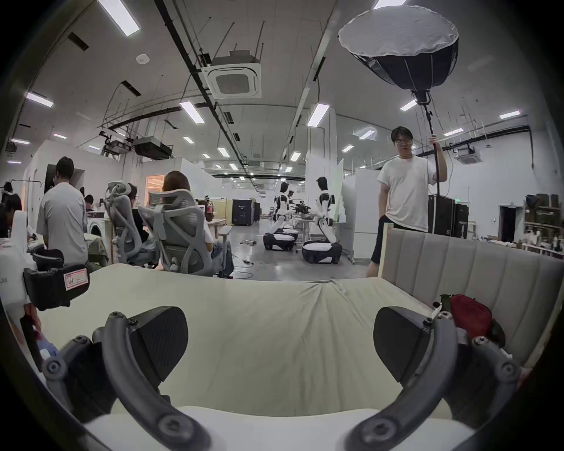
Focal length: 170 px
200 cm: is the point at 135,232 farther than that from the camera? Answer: no
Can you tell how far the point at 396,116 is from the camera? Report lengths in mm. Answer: 4411 mm
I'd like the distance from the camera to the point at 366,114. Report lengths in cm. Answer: 487.3 cm
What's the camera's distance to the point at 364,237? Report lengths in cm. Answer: 286.2 cm
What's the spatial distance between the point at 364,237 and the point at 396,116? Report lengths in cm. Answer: 535.3 cm
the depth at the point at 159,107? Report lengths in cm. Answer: 334.2 cm
